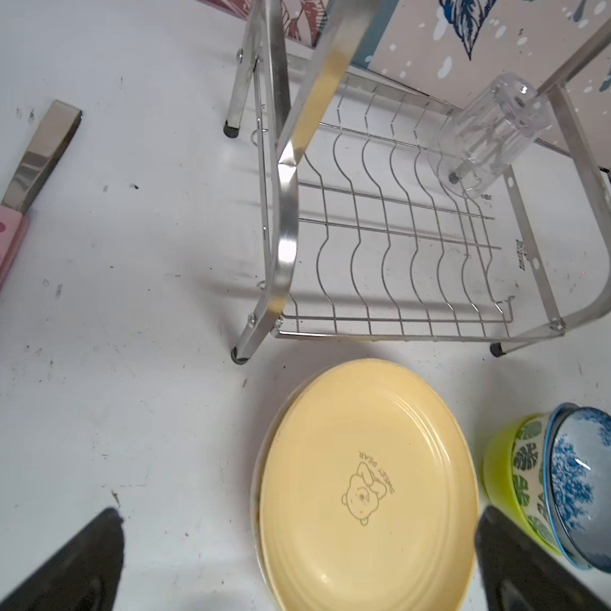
Question: If only the left half of the picture were kept, would the part of the dish rack at (x=402, y=263) be cropped out?
Answer: yes

Question: Pushing it toward the image centre, which direction does the dish rack at (x=402, y=263) go: left or right?
Answer: left

